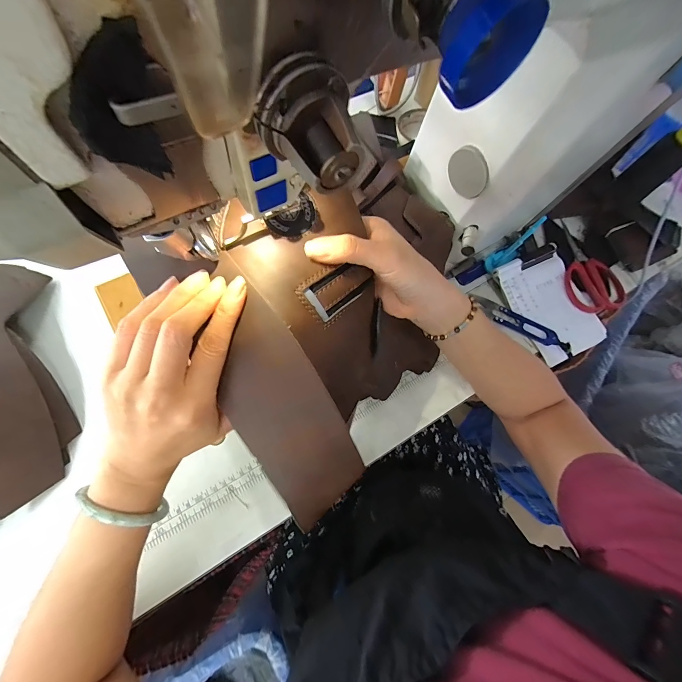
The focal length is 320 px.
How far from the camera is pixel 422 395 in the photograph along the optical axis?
0.382 metres

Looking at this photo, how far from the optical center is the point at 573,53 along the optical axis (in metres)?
0.203

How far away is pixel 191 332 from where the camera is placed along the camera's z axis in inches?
7.05

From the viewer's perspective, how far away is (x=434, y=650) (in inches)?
7.52

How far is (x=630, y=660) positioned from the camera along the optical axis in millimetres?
154

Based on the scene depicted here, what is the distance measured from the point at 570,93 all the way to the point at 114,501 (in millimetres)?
415

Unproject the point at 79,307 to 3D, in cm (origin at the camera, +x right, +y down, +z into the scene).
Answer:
(-33.7, -4.3, 41.0)

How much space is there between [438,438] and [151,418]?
44.6 cm

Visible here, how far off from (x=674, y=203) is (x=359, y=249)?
58.1 cm

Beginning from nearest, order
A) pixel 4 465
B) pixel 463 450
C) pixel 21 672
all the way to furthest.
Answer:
pixel 21 672 < pixel 4 465 < pixel 463 450

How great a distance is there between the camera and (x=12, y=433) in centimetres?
30.9

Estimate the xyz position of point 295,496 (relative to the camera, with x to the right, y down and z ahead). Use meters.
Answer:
(-0.030, 0.102, 0.208)

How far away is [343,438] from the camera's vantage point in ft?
0.657

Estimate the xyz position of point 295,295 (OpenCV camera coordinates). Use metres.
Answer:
(-0.032, -0.032, 0.223)

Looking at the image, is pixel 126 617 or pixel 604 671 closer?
pixel 604 671

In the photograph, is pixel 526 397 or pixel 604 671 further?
pixel 526 397

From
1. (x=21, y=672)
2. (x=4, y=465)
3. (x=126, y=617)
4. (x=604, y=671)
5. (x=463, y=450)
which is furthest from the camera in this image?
(x=463, y=450)

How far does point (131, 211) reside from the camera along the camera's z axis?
12.7cm

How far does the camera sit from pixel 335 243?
21.9cm

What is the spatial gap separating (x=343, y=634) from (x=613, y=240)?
0.559m

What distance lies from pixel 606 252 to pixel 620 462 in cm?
32.8

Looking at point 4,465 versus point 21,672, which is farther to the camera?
point 4,465
